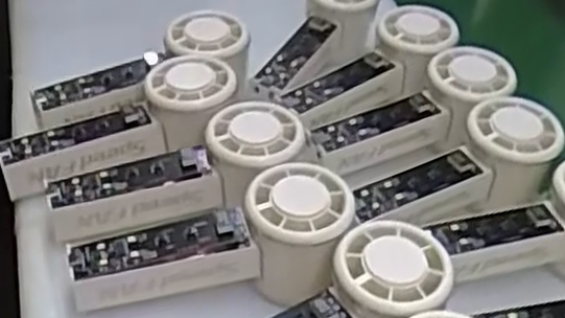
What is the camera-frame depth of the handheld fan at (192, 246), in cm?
43.0
